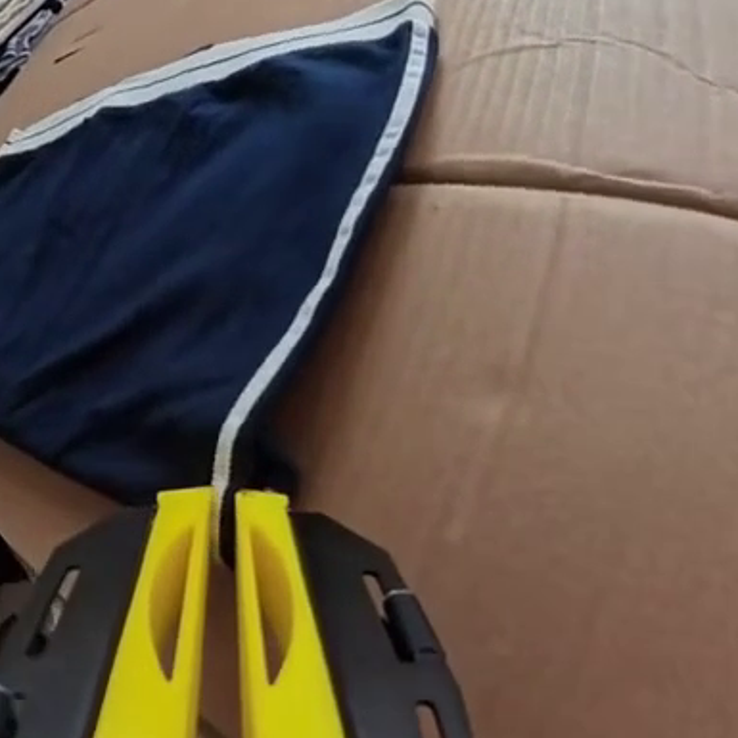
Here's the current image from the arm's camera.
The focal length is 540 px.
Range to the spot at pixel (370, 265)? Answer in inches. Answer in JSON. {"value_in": 19.3}
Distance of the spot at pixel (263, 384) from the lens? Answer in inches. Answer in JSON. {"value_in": 16.9}
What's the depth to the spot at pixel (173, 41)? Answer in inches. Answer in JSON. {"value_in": 37.4}
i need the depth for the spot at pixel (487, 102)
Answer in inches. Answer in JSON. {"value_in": 20.4}
